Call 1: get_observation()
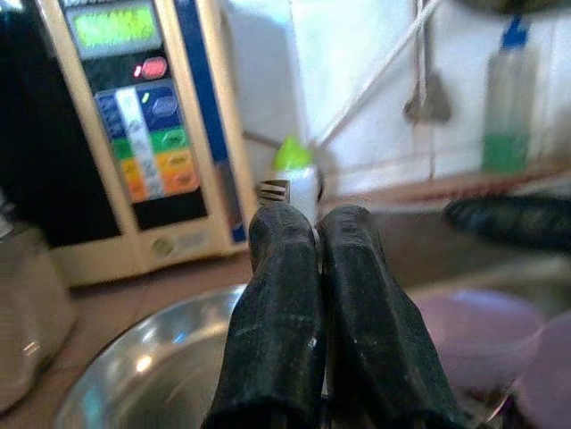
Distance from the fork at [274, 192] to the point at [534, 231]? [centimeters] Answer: 30.6 cm
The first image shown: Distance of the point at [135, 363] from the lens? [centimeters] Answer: 24.1 cm
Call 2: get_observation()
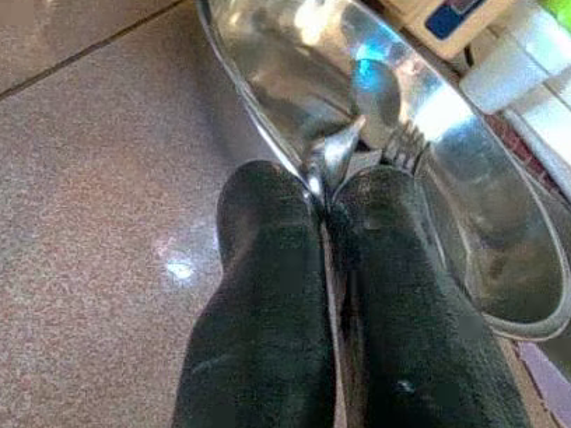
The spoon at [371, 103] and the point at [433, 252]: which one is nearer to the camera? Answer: the point at [433, 252]
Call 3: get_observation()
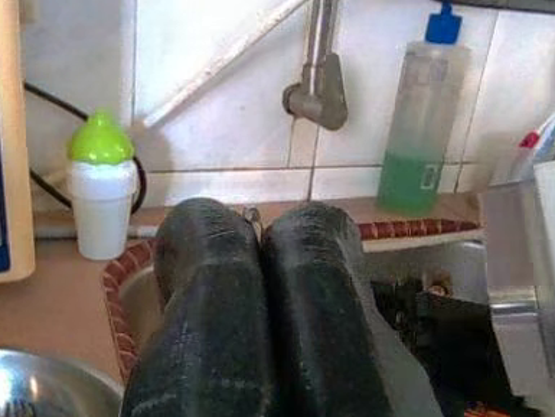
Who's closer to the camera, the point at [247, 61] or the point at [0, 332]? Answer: the point at [0, 332]
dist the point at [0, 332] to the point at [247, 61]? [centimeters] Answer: 32.6 cm
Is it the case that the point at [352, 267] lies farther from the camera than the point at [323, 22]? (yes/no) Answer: no
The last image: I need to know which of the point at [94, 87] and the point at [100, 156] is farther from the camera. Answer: the point at [94, 87]
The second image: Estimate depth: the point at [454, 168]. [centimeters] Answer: 28.3 cm
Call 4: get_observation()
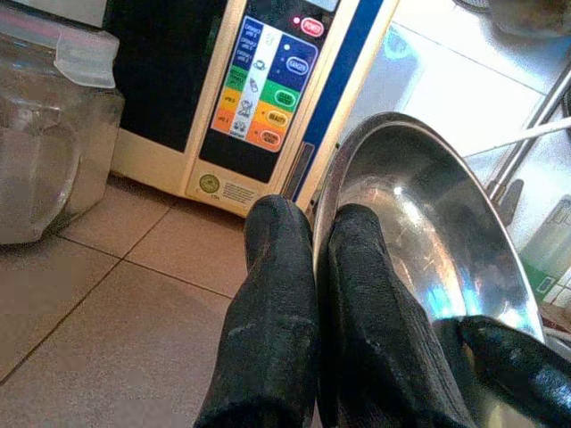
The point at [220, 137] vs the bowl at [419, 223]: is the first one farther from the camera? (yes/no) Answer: yes
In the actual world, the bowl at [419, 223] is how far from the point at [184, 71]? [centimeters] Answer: 23.3 cm
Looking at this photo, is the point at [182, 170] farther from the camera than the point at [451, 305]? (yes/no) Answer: yes
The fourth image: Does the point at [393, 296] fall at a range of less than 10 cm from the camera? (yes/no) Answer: yes
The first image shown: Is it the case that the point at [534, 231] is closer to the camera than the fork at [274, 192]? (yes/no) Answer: yes
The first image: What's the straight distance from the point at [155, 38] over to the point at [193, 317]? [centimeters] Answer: 23.1 cm
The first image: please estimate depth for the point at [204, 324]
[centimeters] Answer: 27.4 cm
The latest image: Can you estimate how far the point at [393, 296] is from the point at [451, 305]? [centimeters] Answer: 17.2 cm
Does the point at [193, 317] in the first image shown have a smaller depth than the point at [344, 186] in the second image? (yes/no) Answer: no
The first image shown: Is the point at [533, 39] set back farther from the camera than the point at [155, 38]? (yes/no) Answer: yes
